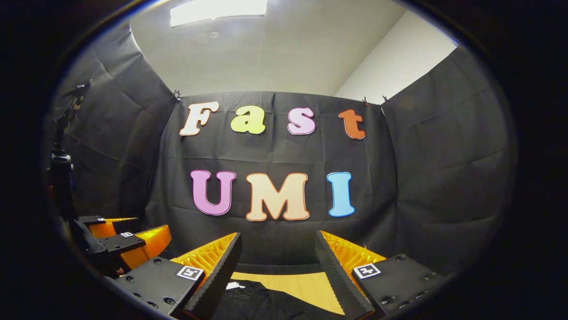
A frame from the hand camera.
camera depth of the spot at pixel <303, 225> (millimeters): 793
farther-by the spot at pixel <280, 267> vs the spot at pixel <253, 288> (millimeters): 238
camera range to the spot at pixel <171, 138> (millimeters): 911
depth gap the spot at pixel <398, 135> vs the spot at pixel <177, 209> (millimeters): 225
